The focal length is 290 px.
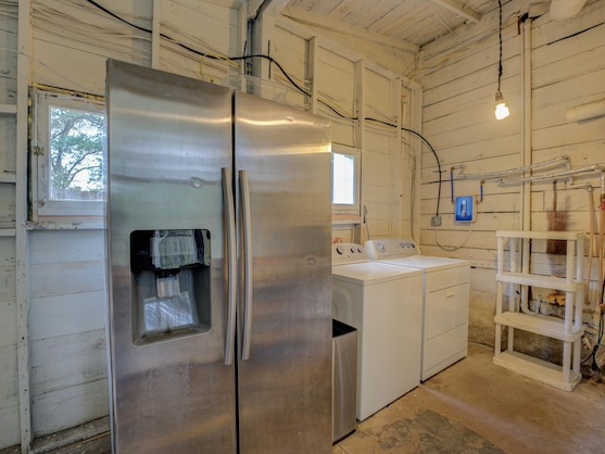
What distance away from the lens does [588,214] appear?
2.22 meters

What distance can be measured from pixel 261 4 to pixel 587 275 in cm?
313

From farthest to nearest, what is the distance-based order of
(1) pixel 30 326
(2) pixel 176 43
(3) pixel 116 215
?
(2) pixel 176 43, (1) pixel 30 326, (3) pixel 116 215

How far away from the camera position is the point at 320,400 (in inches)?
56.5

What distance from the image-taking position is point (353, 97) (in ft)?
9.31

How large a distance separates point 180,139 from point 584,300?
3.02 m

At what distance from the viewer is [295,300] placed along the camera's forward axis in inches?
52.6

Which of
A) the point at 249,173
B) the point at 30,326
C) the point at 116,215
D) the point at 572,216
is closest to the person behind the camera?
the point at 116,215

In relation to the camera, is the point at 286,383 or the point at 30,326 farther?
the point at 30,326

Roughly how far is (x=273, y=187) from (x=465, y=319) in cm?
224

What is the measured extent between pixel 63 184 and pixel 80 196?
0.10 metres

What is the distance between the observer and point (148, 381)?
103cm

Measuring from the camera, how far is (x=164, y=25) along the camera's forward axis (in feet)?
6.13

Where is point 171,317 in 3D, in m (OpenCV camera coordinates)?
(-0.52, 0.36, 1.18)

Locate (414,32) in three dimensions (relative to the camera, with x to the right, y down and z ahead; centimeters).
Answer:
(115, -200, 299)

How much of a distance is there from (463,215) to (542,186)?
662mm

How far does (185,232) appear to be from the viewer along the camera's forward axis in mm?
1115

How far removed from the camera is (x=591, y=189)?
7.15 feet

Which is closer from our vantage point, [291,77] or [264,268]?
[264,268]

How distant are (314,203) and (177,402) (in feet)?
3.16

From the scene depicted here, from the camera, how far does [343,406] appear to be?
168 cm

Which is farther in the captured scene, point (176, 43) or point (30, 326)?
point (176, 43)

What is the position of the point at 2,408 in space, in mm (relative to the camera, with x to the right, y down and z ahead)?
(-1532, 930, 1525)
